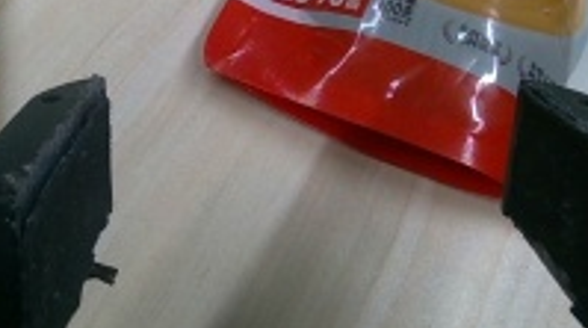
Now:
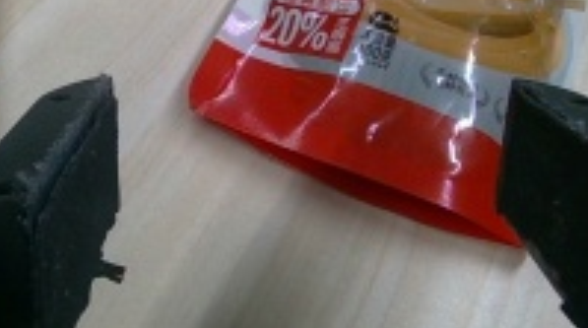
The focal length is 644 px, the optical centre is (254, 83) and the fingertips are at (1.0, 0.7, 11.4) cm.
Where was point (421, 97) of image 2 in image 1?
[443, 53]
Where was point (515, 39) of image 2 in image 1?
out of view
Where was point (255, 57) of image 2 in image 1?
[270, 13]
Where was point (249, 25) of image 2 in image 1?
out of view
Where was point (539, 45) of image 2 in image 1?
[562, 4]
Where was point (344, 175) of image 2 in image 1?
[364, 133]
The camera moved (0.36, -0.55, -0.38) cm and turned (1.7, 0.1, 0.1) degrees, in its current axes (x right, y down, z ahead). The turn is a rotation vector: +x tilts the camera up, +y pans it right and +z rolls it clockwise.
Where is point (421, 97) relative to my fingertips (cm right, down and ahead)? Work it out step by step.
Same point in image 1: (443, 53)
Lens distortion: small
With the camera's turn undone = (443, 53) rotated by (-1.7, -0.1, -0.1) degrees = (442, 72)
Disparity in y = 72 - 97 = -25 px
Pixels from centre = 72 - 83 = -11 px
Depth = (focal length * move down - pixels from centre * move ahead) / disparity = (644 * (-0.55) - (-11) * (-0.38)) / (-25) = (-354.2 - 4.18) / (-25) = -358.38 / (-25) = 14.3 cm
Right of the camera = (x - centre x) * depth / focal length = (421 - 254) * 14.3 / 644 = 3.7 cm
Down from the camera = (y - centre y) * depth / focal length = (97 - 83) * 14.3 / 644 = 0.3 cm
Offset = (right, down, depth) - fingertips = (3.7, 0.3, 14.3) - (1.0, 0.7, 11.4) = (2.7, -0.4, 2.9) cm
Between the fingers? no
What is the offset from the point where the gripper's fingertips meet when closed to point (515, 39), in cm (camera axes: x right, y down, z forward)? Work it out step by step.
Same point in image 1: out of view, so can't triangulate
Depth by eye: about 15.9 cm
Right of the camera = (x - centre x) * depth / focal length = (515 - 254) * 15.9 / 644 = 6.4 cm
Down from the camera = (y - centre y) * depth / focal length = (39 - 83) * 15.9 / 644 = -1.1 cm
Offset = (right, down, depth) - fingertips = (6.4, -1.1, 15.9) - (1.0, 0.7, 11.4) = (5.4, -1.8, 4.5) cm
Between the fingers? no
